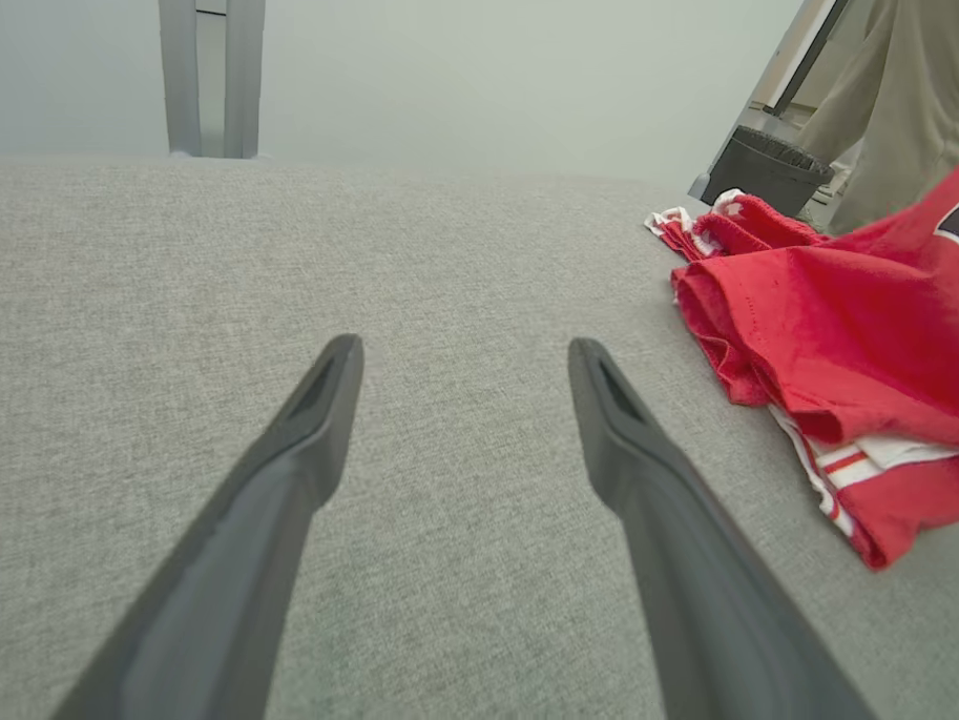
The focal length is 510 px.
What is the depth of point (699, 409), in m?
0.241
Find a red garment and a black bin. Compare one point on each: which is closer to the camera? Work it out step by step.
Red garment: at (923, 332), depth ≈ 23.3 cm
Black bin: at (765, 166), depth ≈ 107.8 cm
Compare the depths: 23.3 < 107.8
Closer to the camera: red garment
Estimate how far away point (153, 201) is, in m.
0.259
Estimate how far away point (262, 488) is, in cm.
6.9
